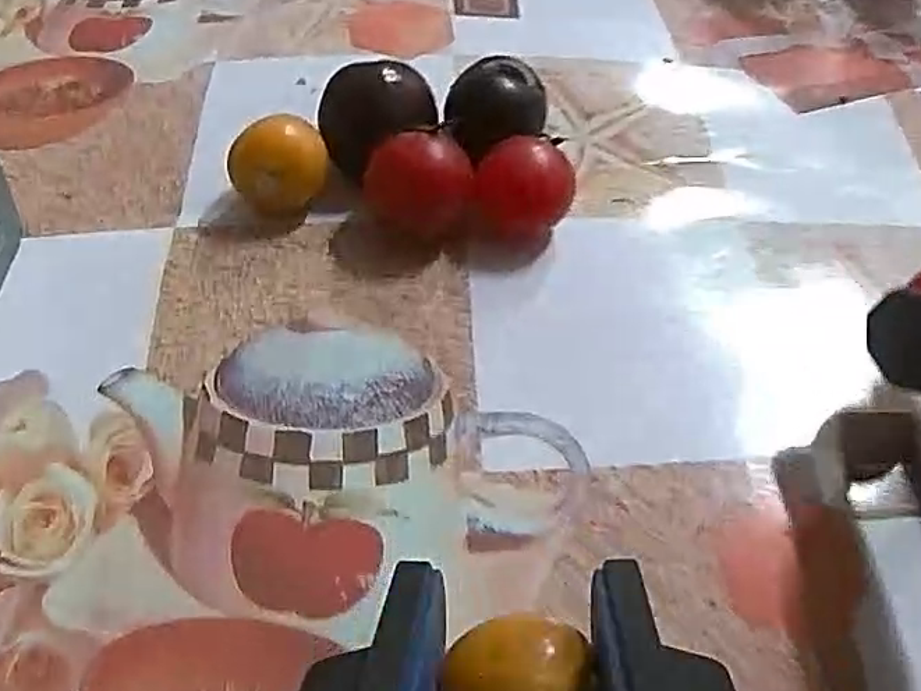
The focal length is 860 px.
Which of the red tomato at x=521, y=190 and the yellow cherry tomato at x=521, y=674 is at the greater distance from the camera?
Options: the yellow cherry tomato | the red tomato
the red tomato
